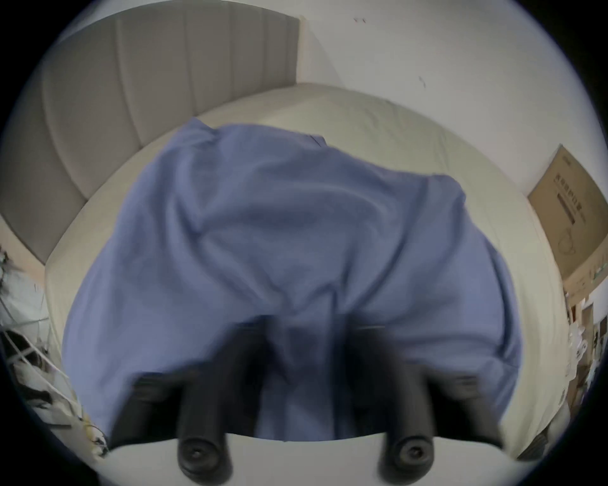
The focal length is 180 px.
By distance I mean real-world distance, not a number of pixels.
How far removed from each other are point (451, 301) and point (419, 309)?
42 mm

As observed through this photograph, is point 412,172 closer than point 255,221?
No

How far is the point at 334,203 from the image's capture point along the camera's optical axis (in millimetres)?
157

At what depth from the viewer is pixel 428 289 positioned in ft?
0.417

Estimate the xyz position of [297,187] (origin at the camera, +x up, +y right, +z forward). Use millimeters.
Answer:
(51, -6, 159)

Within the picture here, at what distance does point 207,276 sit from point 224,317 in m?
0.033

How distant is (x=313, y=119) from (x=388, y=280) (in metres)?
0.328

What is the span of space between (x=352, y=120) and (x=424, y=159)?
175 millimetres

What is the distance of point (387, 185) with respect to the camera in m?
0.182

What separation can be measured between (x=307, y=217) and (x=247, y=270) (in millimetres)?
65

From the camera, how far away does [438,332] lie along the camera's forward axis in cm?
10.7

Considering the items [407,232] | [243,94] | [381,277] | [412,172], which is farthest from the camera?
[243,94]

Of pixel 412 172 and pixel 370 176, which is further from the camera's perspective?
pixel 412 172

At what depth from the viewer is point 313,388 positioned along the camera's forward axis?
85 mm

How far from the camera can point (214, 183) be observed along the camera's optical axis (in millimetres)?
157

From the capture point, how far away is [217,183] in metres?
0.157

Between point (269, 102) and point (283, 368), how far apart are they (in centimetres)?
53.1

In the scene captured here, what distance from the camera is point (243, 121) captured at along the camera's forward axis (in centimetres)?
28.4

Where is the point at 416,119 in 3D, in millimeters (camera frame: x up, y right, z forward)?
(474, 427, 492)

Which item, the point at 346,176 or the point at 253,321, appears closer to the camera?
the point at 253,321

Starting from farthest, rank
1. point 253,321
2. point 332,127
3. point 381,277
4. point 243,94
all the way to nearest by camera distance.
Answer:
point 243,94
point 332,127
point 381,277
point 253,321

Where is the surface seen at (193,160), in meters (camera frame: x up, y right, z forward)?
(0.094, -0.125, 0.163)

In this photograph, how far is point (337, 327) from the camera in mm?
108
